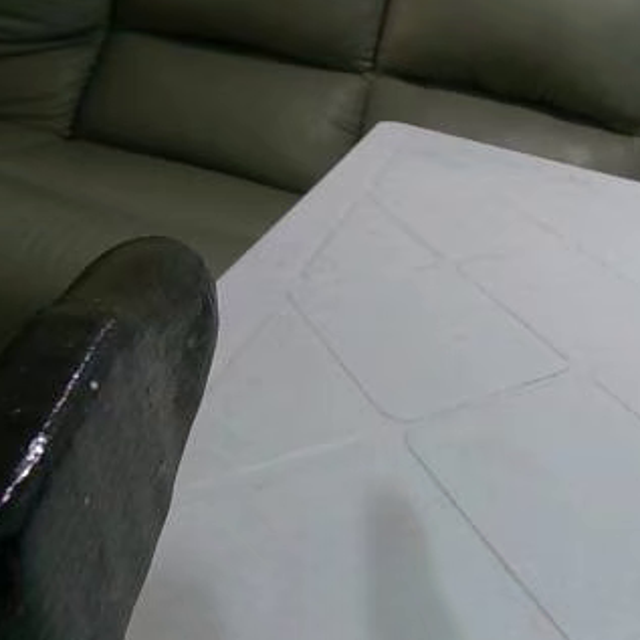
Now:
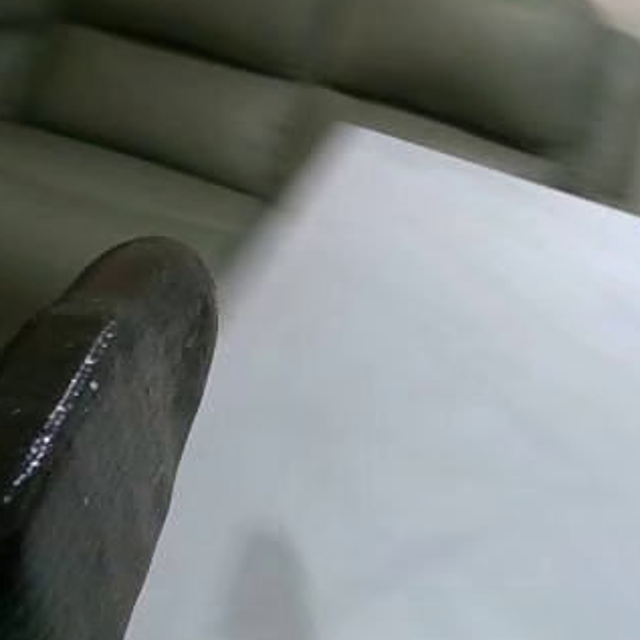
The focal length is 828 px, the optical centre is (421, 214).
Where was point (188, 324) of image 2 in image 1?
on the gripper
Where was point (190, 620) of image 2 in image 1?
out of view
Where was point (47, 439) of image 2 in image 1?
on the gripper
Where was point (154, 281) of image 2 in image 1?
on the gripper
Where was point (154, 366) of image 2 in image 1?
on the gripper
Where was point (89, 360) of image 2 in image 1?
on the gripper
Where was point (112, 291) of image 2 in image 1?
on the gripper
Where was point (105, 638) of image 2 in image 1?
on the gripper
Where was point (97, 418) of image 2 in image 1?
on the gripper
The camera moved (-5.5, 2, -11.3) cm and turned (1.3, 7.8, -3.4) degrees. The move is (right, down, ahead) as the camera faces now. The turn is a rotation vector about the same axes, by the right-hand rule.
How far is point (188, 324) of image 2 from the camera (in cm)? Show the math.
Same point in image 1: it moves with the camera, so can't triangulate
Depth ≈ 9.0 cm
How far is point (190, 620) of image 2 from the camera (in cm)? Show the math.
Same point in image 1: out of view, so can't triangulate
Depth ≈ 20.0 cm
